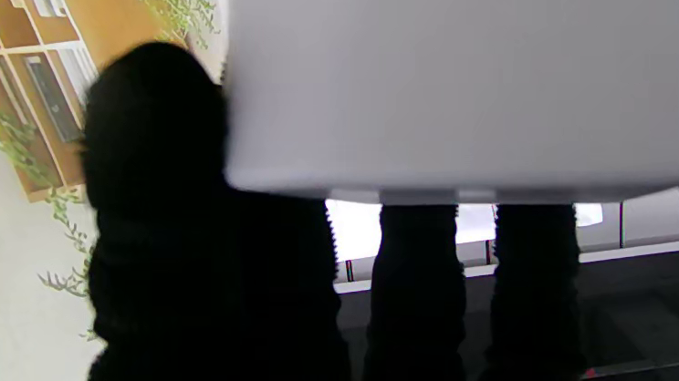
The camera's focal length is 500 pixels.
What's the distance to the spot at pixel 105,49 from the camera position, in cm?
50.2
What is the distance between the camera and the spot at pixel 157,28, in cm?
57.7
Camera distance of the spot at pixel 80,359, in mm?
423
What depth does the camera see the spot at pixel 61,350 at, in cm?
40.9
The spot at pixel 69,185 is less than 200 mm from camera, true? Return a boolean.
false
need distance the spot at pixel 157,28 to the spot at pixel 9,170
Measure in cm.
25.0
